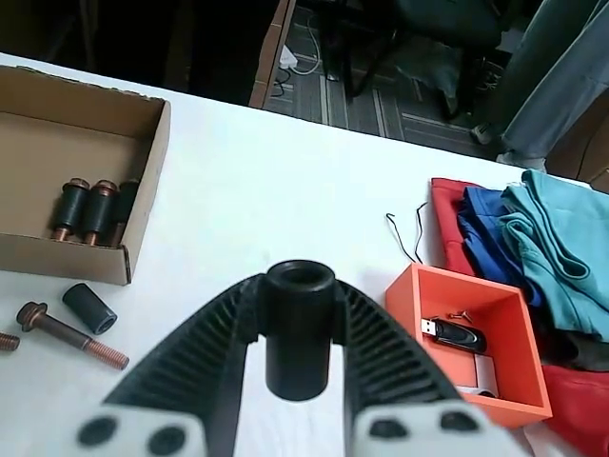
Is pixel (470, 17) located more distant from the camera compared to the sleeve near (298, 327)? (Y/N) Y
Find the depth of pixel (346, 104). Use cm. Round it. 158 cm, roughly.
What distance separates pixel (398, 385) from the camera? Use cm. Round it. About 9 cm from the camera.
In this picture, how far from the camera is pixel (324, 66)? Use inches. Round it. Its depth is about 66 in.
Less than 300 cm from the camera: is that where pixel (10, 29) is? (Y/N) Y
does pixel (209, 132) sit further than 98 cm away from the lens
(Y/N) N
